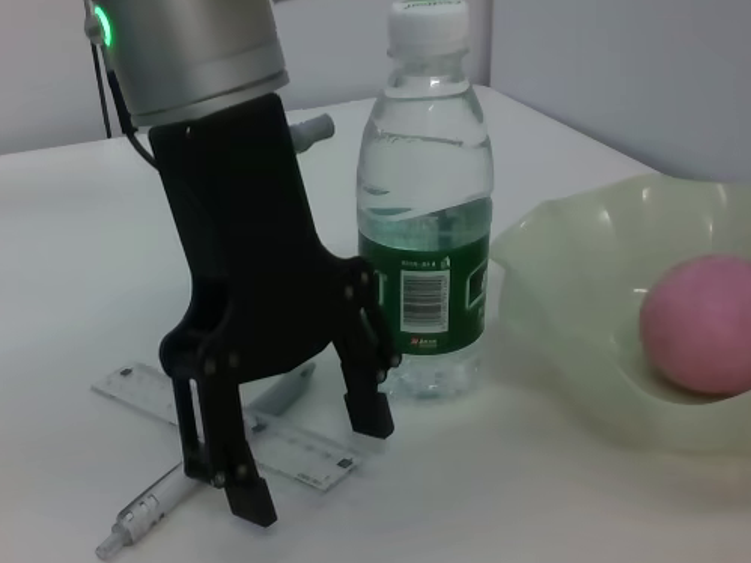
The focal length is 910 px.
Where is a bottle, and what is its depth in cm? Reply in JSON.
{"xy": [425, 203], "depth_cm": 38.1}
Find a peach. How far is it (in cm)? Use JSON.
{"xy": [705, 324], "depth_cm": 39.3}
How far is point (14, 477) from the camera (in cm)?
39.9
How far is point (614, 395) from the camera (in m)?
0.37
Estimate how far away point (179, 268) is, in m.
0.57
